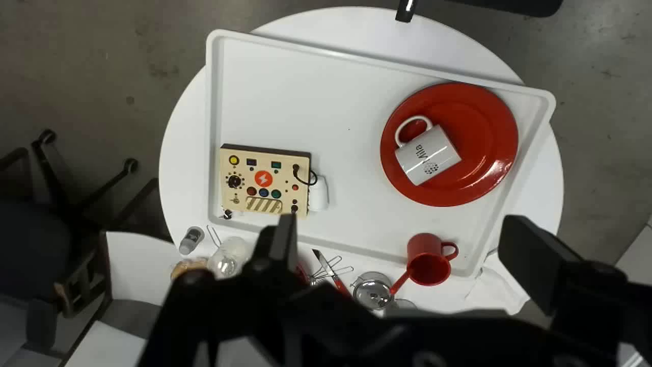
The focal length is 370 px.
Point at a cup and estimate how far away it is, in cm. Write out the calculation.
Location: (426, 156)
Edges: (405, 120), (437, 173)
Apparent size = sqrt((437 - 405)**2 + (173 - 120)**2) = 62 px
Physical size ~ 12.5 cm
Distance = focal length * physical size / apparent size = 370 * 12.5 / 62 = 74.6 cm
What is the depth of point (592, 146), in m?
1.455
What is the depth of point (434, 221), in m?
0.833
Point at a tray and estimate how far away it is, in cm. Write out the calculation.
Location: (306, 98)
Edges: (208, 128), (520, 187)
Apparent size = sqrt((520 - 208)**2 + (187 - 128)**2) = 318 px
Physical size ~ 66.0 cm
Distance = focal length * physical size / apparent size = 370 * 66.0 / 318 = 76.8 cm
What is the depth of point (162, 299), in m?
1.640
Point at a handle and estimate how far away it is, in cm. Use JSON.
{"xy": [419, 116], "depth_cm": 71.2}
